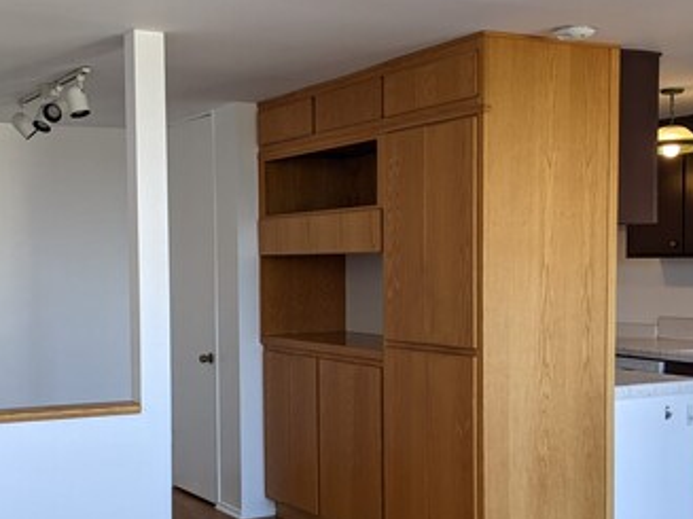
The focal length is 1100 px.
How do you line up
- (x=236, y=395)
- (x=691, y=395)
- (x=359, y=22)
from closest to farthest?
(x=359, y=22)
(x=691, y=395)
(x=236, y=395)

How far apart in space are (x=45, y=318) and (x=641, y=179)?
3649 millimetres

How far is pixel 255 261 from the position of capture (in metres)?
5.92

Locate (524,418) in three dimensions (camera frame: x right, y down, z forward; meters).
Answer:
(0.69, 0.62, 4.30)

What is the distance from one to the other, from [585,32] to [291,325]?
2.45 metres

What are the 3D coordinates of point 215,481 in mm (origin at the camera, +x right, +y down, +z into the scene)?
(-751, 1273, 6204)

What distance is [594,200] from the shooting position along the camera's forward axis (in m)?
4.48

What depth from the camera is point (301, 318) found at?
6.03 m

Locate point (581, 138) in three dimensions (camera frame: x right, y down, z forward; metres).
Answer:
(0.92, -0.47, 4.44)

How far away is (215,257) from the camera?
6.07 m

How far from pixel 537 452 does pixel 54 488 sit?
6.13 feet

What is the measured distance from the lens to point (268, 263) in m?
5.93

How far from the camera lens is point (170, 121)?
6.46 meters

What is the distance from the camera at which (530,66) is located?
4320 mm

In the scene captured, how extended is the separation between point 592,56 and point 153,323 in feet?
6.61

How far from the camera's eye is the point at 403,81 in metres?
4.70

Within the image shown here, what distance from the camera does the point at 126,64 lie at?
4.24 m

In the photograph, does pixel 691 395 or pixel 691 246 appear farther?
pixel 691 246

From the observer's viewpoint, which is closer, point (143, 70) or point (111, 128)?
point (143, 70)

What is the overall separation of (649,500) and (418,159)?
1.78 m

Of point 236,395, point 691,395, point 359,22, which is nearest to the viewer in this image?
point 359,22

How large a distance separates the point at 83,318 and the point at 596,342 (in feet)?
11.3
